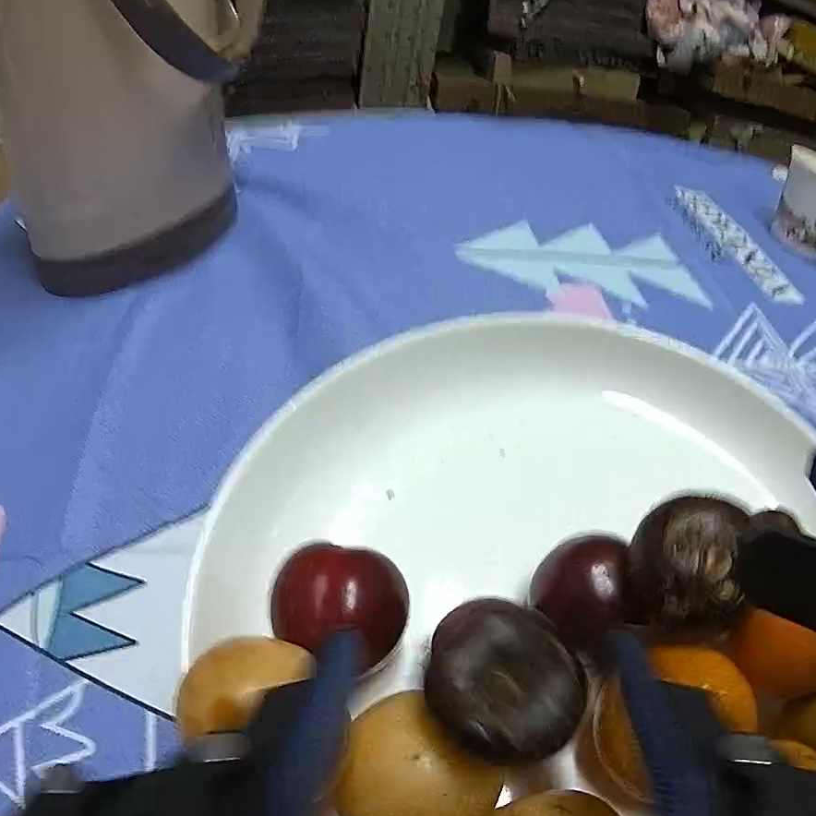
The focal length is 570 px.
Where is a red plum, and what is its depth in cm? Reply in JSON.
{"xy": [342, 605], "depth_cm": 14.1}
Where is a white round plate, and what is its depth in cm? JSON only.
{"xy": [485, 420], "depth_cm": 22.9}
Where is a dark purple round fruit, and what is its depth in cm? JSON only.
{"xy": [505, 683], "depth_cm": 12.7}
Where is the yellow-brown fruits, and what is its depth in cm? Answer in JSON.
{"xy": [415, 775], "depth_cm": 12.5}
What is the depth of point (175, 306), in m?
0.28
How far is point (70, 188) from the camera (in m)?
0.23
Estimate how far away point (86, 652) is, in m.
0.16
